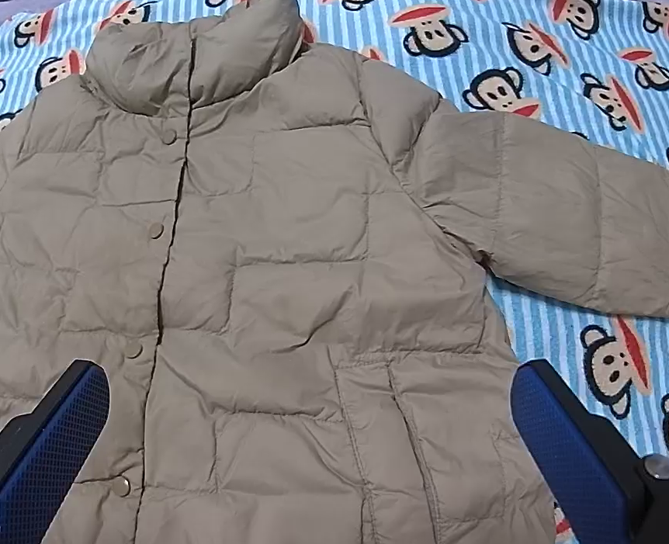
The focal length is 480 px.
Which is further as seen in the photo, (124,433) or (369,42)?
(369,42)

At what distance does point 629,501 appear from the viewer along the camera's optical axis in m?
0.06

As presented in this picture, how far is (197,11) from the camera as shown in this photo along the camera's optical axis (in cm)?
50.4

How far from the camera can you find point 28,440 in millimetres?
78

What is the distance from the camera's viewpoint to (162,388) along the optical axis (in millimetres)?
321

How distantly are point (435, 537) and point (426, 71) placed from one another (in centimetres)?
41.5

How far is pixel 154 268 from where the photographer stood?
14.22 inches

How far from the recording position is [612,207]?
371 mm

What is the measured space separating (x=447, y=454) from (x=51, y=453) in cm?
26.4

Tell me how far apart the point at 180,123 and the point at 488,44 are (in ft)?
1.11

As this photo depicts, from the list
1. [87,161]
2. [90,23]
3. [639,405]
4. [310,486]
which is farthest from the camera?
[90,23]

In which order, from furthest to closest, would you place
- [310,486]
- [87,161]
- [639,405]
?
1. [87,161]
2. [639,405]
3. [310,486]

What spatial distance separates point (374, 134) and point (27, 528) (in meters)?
0.37

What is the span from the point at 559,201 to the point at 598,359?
0.14 m

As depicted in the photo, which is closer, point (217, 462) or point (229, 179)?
point (217, 462)

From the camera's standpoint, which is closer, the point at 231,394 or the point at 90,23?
the point at 231,394

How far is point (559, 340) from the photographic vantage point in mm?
354

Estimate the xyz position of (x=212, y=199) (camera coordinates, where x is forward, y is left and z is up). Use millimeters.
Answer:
(391, 103, 60)

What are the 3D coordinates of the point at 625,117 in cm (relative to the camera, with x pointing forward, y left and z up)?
(42.9, -31.8, 15.9)

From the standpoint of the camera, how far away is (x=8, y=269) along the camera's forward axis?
0.36 metres

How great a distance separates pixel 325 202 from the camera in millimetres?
373

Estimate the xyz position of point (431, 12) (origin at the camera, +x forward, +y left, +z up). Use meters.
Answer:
(0.464, -0.110, 0.282)

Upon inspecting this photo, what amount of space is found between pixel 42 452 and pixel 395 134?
36.0 cm
